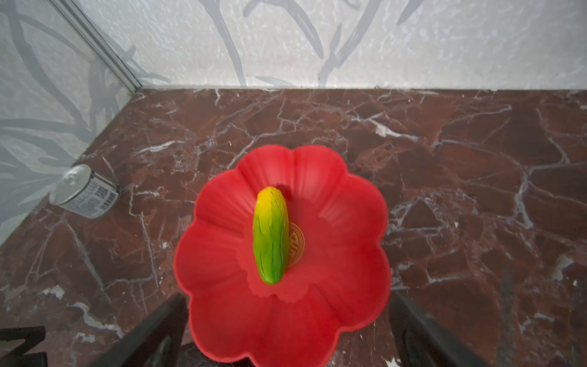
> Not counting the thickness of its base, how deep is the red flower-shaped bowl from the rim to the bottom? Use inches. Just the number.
1.9
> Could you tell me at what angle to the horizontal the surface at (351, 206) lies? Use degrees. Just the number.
45
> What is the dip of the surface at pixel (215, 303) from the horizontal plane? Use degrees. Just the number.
47
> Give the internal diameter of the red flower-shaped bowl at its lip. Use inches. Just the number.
9.2
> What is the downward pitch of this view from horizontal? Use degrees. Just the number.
56
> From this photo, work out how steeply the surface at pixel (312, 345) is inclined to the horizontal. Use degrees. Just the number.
51
